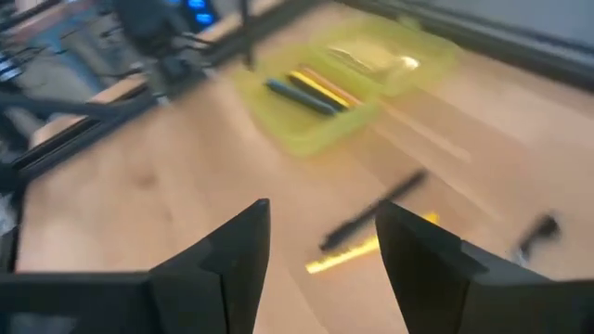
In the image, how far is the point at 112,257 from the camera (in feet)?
1.289

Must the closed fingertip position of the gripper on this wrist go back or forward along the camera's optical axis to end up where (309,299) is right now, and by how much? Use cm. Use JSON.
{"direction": "forward", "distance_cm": 18.2}

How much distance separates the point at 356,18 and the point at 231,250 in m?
0.602

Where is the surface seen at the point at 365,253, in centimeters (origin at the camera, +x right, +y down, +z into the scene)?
(6.9, 8.8, 30.3)

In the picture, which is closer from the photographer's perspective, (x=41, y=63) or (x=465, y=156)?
(x=465, y=156)

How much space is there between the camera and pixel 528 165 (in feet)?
1.015

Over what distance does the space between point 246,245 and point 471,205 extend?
0.296m

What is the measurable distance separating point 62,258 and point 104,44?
115.55 inches

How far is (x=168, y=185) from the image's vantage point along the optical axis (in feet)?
1.469

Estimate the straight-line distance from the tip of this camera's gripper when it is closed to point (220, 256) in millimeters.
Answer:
51

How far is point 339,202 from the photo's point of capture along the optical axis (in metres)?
0.347

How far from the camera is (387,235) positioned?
0.095m

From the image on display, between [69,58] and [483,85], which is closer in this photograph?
[483,85]

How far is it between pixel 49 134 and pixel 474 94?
2.580 feet

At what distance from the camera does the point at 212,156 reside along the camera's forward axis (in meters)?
0.458

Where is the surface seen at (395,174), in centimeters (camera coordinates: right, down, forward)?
(11.5, 1.0, 34.8)

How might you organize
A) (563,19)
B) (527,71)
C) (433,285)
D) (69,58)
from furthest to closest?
(69,58), (563,19), (527,71), (433,285)

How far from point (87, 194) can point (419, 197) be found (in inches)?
19.70

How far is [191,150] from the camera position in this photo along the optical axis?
48.1cm

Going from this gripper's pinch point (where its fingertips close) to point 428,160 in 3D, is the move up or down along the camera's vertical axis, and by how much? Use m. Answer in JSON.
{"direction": "up", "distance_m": 0.024}

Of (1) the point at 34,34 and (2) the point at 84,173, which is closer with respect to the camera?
(2) the point at 84,173

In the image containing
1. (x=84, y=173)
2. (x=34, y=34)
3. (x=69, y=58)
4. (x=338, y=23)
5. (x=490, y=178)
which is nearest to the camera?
(x=490, y=178)

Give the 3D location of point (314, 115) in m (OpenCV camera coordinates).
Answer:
(0.026, -0.074, 0.447)

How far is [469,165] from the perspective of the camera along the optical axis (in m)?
0.329

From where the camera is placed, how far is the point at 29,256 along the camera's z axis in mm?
440

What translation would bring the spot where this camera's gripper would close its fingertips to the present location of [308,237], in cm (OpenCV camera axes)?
(0.3, 6.1, 22.2)

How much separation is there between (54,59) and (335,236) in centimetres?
188.4
